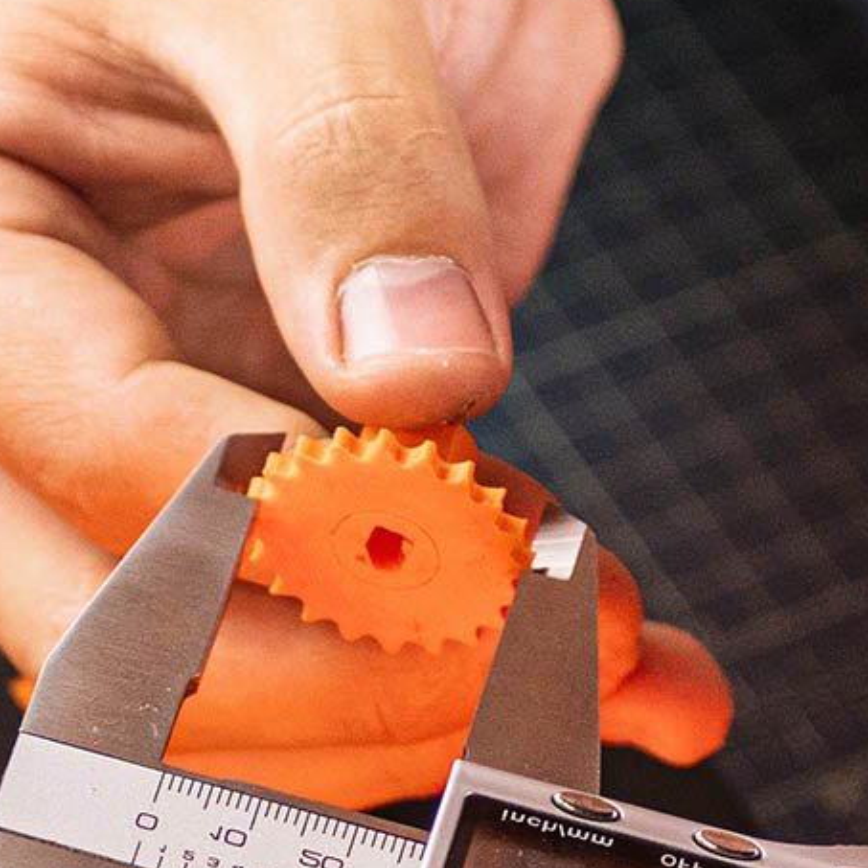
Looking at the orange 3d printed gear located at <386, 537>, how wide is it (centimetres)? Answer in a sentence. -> The true width of the orange 3d printed gear located at <386, 537> is 3.0 cm.
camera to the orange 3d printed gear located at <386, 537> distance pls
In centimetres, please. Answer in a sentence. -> The scene depth at the orange 3d printed gear located at <386, 537> is 37.0 cm.
